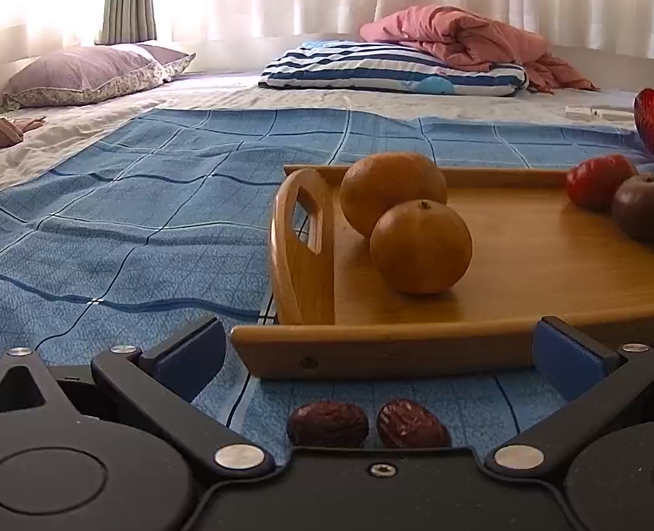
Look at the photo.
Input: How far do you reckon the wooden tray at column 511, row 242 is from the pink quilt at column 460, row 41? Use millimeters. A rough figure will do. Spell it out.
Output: One thousand four millimetres
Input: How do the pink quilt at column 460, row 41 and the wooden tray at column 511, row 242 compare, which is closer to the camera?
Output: The wooden tray
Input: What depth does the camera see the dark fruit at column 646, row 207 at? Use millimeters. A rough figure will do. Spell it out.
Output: Two hundred eighty-seven millimetres
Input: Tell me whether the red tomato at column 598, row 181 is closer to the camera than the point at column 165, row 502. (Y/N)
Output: N
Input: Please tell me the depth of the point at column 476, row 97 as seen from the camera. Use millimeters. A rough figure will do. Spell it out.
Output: One thousand sixty-four millimetres
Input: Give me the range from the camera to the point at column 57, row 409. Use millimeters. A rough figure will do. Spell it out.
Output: Seventy-one millimetres
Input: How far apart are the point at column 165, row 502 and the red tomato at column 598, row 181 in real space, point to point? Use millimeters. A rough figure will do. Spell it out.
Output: Three hundred ninety millimetres
